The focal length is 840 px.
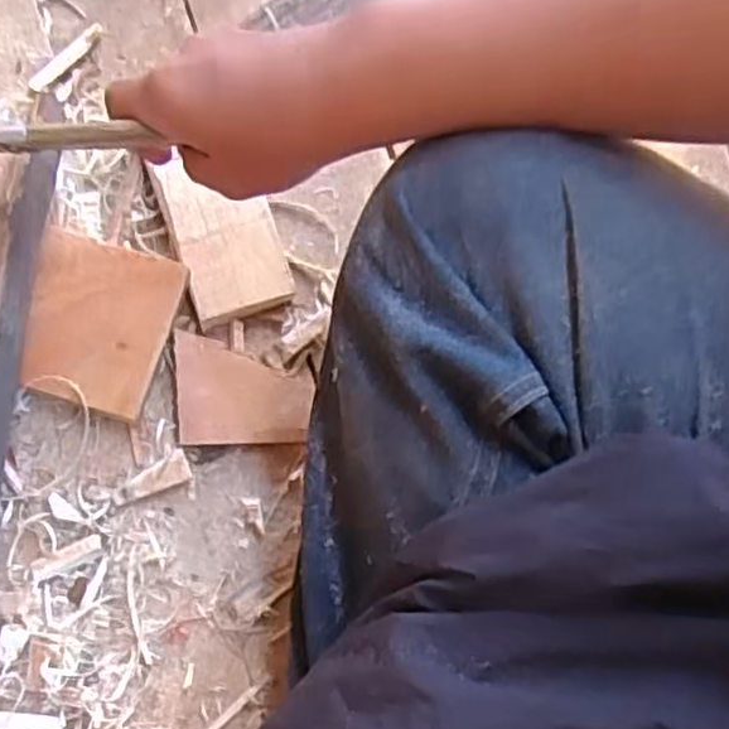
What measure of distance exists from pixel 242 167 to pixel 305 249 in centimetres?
14.7

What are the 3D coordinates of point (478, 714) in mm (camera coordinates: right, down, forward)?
(40, 123, 289)

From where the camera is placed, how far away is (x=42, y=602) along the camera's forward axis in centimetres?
43.7

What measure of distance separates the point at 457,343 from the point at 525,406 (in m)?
0.037

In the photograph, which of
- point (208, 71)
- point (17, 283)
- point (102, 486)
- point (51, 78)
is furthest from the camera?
point (51, 78)

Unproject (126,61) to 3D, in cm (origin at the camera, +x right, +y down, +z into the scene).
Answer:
(-15.2, -19.0, 54.4)

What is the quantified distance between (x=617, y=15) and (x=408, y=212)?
0.309ft

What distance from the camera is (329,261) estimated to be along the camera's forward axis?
522mm

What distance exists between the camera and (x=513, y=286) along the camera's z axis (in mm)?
331

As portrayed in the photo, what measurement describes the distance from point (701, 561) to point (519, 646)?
67 millimetres

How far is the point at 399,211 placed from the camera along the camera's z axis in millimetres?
348

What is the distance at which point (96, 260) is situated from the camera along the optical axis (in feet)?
1.560

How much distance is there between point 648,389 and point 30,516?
1.069 feet

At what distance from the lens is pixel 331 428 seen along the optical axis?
39.3cm

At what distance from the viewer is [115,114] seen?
0.397 metres

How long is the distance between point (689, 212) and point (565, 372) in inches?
3.17

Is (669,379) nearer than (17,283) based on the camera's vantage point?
Yes

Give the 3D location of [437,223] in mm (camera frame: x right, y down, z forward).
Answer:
(27, -53, 342)

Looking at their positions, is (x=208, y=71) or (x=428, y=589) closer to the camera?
(x=428, y=589)

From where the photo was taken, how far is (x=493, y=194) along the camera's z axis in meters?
0.336

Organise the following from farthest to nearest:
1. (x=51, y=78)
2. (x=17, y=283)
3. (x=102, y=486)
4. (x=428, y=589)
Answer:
(x=51, y=78)
(x=102, y=486)
(x=17, y=283)
(x=428, y=589)

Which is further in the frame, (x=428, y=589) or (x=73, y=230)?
(x=73, y=230)

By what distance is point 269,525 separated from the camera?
472 millimetres
